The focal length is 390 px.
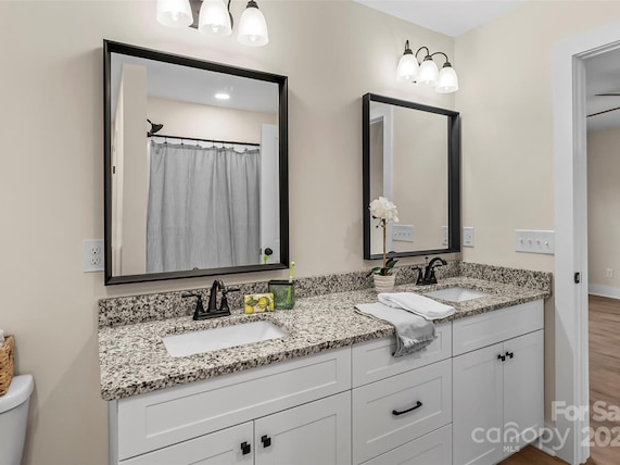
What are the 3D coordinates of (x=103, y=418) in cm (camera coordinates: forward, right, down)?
(151, -79, 72)

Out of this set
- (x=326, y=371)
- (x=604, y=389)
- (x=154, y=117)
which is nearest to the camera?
(x=326, y=371)

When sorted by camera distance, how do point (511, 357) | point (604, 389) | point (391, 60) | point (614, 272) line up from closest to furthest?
1. point (511, 357)
2. point (391, 60)
3. point (604, 389)
4. point (614, 272)

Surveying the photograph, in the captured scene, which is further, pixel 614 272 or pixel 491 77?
pixel 614 272

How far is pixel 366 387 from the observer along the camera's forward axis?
1419 millimetres

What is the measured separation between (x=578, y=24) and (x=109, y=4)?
2152mm

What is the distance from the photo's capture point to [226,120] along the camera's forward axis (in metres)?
1.73

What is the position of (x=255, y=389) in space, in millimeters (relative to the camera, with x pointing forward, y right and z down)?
(1200, -167, 483)

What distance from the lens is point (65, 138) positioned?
145 cm

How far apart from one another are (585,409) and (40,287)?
2571 millimetres

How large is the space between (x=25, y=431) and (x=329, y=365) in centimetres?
107

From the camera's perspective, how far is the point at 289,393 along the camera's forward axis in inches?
49.5

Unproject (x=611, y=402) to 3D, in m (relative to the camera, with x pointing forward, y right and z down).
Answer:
(2.54, 2.00, 1.12)

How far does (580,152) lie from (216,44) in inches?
73.0

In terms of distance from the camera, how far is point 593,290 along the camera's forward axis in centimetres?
605

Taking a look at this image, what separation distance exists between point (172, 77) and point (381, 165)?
116 cm

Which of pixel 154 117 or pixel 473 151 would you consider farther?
pixel 473 151

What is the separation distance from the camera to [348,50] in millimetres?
2093

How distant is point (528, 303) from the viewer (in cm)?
198

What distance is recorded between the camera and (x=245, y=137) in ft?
5.84

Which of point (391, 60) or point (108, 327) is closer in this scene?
point (108, 327)

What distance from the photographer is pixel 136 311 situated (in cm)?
155

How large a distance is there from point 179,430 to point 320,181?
1293mm
